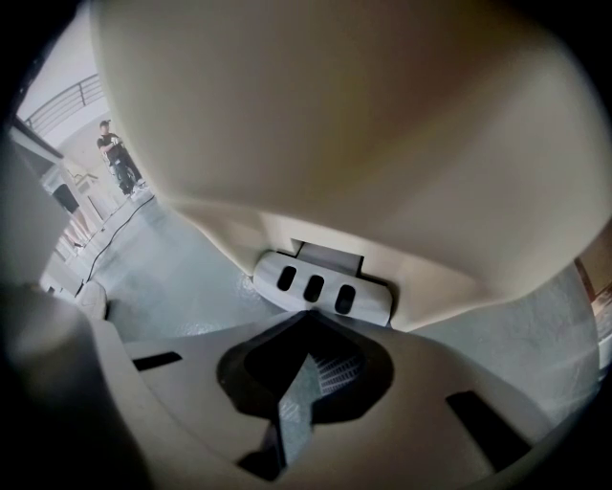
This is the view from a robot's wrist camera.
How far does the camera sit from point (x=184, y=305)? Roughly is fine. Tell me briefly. 0.13 meters or so.
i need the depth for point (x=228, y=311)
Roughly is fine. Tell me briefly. 0.13 meters from the camera.
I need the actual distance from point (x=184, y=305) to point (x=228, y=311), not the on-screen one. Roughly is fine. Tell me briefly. Close to 0.07 meters.
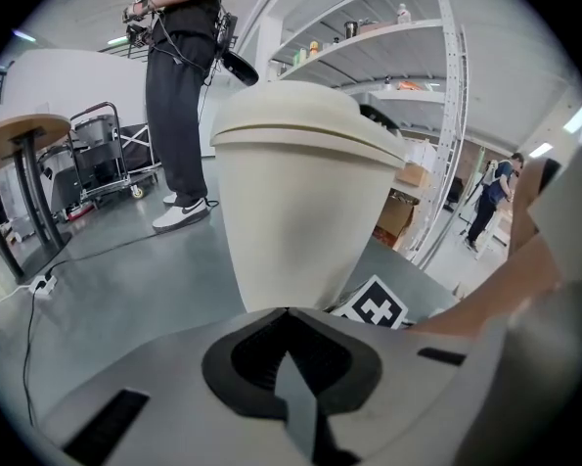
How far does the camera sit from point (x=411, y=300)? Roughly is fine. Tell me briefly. 0.40 meters or so.
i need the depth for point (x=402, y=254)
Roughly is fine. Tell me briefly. 0.64 meters from the camera.
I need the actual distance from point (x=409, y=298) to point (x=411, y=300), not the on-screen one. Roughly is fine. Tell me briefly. Close to 0.01 meters.
